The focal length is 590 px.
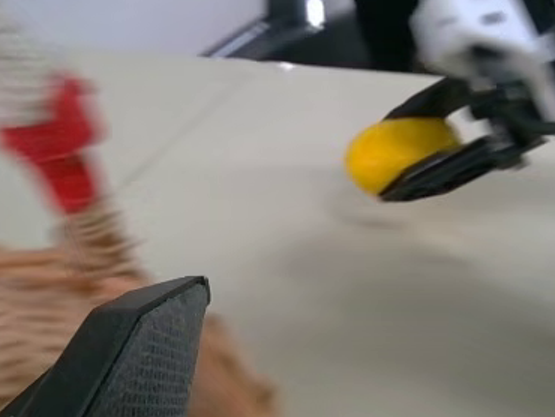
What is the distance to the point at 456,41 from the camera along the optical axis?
11.15 inches

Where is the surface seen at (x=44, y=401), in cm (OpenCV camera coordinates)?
(-2.5, 2.1, 6.6)

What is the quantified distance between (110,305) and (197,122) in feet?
1.519

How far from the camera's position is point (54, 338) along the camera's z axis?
210 millimetres

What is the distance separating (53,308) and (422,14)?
0.745 feet

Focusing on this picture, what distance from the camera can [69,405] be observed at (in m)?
0.065

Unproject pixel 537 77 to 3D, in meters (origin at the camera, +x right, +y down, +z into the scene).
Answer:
(0.122, -0.062, 0.271)

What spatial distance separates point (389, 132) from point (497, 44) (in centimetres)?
9.1

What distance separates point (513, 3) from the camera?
288mm

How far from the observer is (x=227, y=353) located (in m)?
0.165

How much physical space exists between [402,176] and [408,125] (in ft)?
0.112

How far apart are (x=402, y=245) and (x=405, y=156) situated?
52 millimetres

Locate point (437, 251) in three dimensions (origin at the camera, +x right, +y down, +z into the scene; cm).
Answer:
(9.3, 2.5, 33.7)

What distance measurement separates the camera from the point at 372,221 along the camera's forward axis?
0.366 m

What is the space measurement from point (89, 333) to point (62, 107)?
91 mm

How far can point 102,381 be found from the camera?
2.67 inches

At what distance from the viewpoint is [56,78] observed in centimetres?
15.1

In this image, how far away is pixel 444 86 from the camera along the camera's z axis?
1.117 feet
